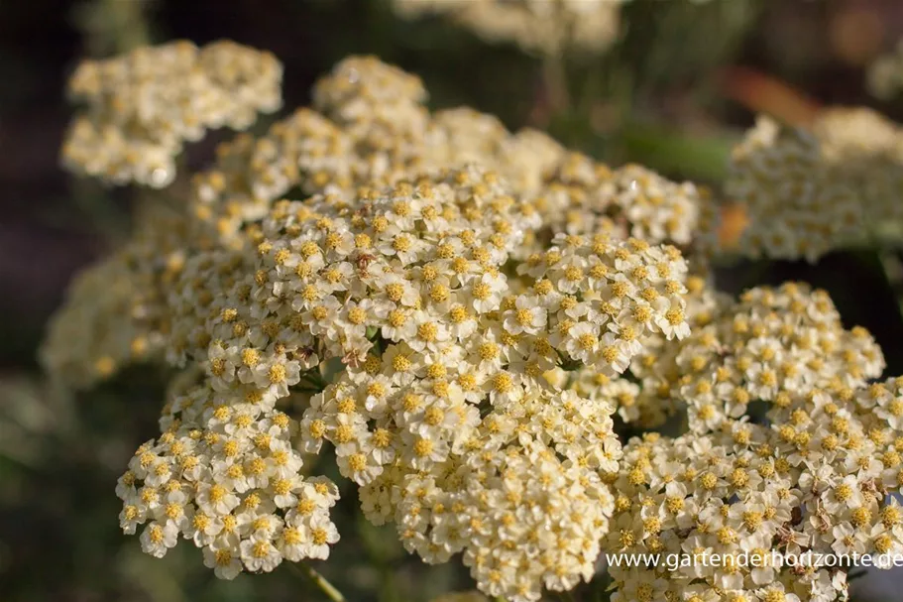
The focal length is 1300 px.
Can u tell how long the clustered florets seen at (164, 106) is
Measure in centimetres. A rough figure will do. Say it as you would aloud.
Three centimetres
